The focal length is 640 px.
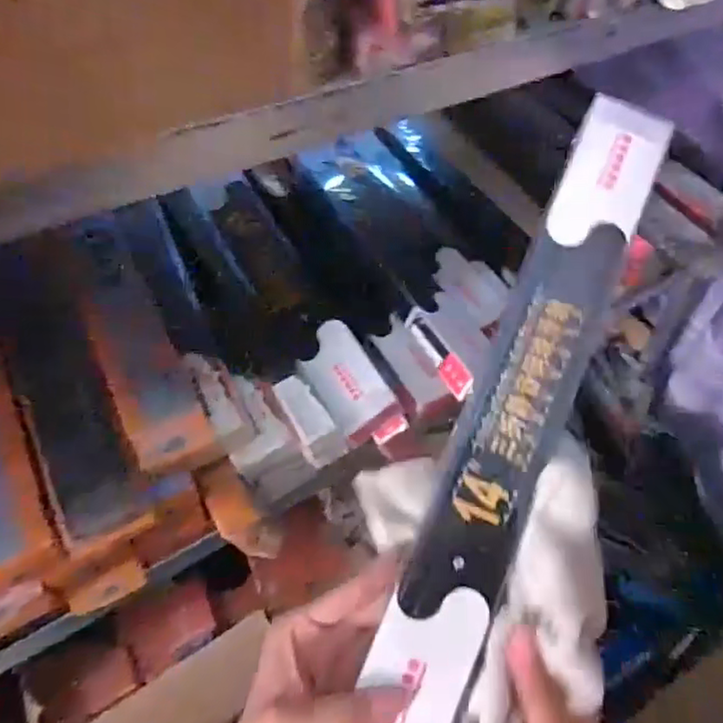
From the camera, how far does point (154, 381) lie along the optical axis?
0.45m

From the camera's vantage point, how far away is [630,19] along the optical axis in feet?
1.05

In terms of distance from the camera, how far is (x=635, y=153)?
32.3 cm

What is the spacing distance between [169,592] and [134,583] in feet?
0.83

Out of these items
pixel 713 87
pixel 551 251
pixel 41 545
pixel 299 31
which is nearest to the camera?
pixel 299 31

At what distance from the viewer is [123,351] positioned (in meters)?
0.45

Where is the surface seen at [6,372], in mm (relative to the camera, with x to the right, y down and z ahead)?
(-217, 4, 431)

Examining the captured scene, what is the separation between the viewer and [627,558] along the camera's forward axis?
0.72 metres

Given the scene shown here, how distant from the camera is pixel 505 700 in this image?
28.9cm

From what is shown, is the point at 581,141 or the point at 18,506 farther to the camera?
the point at 18,506

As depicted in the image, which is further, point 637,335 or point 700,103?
point 637,335

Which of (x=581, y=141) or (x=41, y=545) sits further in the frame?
(x=41, y=545)

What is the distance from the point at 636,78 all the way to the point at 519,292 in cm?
53.0

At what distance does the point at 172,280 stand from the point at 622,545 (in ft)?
1.87

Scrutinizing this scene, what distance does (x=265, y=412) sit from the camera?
1.593 ft

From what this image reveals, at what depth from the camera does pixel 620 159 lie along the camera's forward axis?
1.060 feet

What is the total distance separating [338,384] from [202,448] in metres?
0.10

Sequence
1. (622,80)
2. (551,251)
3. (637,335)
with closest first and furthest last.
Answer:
(551,251) < (622,80) < (637,335)

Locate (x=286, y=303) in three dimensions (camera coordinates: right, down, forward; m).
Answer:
(-0.058, -0.048, 0.521)

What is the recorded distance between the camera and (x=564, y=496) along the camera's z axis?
28.8cm

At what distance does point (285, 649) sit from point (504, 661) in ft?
0.34

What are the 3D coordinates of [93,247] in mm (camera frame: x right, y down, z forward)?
(-186, -82, 470)

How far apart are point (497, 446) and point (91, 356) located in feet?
0.92
